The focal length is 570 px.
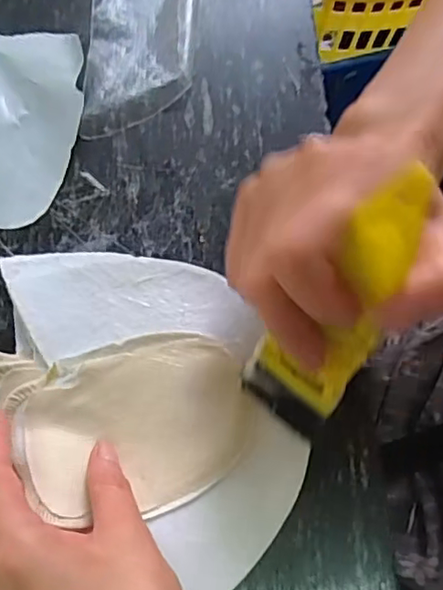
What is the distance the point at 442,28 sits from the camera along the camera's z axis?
31.2cm

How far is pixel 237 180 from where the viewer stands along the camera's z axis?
324 mm

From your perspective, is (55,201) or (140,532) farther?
(55,201)

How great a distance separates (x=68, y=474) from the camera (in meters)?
0.238

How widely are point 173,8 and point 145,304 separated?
17.8cm

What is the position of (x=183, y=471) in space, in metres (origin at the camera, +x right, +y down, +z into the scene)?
(-0.017, 0.080, 0.250)

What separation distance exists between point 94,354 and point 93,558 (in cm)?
10.1

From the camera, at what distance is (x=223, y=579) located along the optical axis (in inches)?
8.99

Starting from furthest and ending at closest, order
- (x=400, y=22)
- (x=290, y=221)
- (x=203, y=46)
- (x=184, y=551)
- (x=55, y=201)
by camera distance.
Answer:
(x=400, y=22) → (x=203, y=46) → (x=55, y=201) → (x=184, y=551) → (x=290, y=221)

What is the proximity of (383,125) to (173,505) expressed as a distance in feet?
0.618

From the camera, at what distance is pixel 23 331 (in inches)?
10.64

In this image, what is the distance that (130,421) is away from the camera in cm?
25.7

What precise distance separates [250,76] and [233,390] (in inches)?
7.11

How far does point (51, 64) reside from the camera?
12.77 inches

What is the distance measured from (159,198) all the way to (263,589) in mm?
203

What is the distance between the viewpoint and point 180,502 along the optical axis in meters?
0.243

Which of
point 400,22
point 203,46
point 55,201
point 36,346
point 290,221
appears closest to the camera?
point 290,221

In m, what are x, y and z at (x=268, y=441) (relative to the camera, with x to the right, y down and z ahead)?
(0.022, 0.070, 0.268)

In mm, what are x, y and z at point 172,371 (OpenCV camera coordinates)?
(-23, 36, 264)

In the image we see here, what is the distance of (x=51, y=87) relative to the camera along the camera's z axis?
0.320m

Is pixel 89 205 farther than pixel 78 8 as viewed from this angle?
No

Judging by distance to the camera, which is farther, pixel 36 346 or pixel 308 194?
pixel 36 346

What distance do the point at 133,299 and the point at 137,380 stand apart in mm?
40
